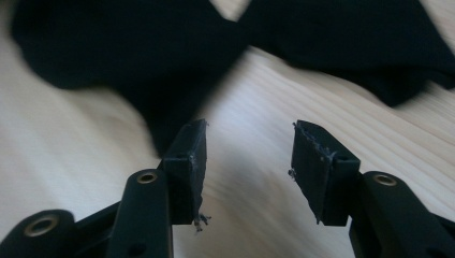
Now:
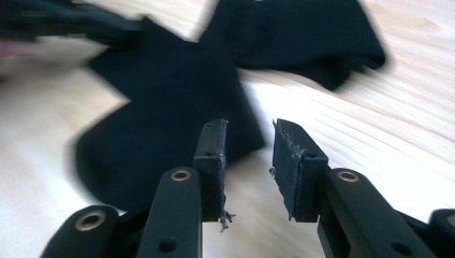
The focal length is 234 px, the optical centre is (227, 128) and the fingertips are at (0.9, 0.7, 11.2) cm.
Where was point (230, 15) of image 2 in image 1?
[278, 0]
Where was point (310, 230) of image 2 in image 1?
out of view
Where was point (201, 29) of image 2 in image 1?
[241, 10]
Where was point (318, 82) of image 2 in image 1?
[374, 94]
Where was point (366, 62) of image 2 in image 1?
[440, 79]
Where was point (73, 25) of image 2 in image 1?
out of view
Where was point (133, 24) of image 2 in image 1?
out of view
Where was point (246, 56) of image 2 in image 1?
[295, 50]
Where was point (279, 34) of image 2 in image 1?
[336, 32]
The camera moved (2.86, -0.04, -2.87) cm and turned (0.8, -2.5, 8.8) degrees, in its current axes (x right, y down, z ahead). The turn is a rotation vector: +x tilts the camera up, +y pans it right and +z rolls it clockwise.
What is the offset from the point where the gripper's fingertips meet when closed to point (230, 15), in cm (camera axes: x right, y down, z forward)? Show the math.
Match in image 1: (278, 0)
Lens distortion: small
With the camera's turn undone = (278, 0) rotated by (-0.8, 2.5, -8.8) degrees = (268, -4)
Shift in x = 268 - 230 = 38 px
Pixels from centre = 268 - 227 = 41 px
Depth = (focal length * move right - pixels from centre * move ahead) / shift = (234 * 2.86 - 41 * (-2.87)) / 38 = (669.24 - (-117.67)) / 38 = 786.91 / 38 = 20.7 cm
Right of the camera = (x - centre x) * depth / focal length = (230 - 227) * 20.7 / 234 = 0.3 cm
Down from the camera = (y - centre y) * depth / focal length = (15 - 128) * 20.7 / 234 = -10.0 cm
From the fingertips = (right, down, depth) - fingertips = (0.3, -10.0, 20.7) - (0.9, 0.7, 11.2) = (-0.6, -10.7, 9.5) cm
Would the fingertips close on that exact spot? no
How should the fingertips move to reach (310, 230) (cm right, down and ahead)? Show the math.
Match in image 1: out of view, so can't triangulate
Estimated depth: about 13.1 cm
Right of the camera = (x - centre x) * depth / focal length = (310 - 227) * 13.1 / 234 = 4.6 cm
Down from the camera = (y - centre y) * depth / focal length = (230 - 128) * 13.1 / 234 = 5.7 cm
From the fingertips = (right, down, depth) - fingertips = (4.6, 5.7, 13.1) - (0.9, 0.7, 11.2) = (3.7, 5.0, 1.9) cm
Would the fingertips close on that exact spot? no
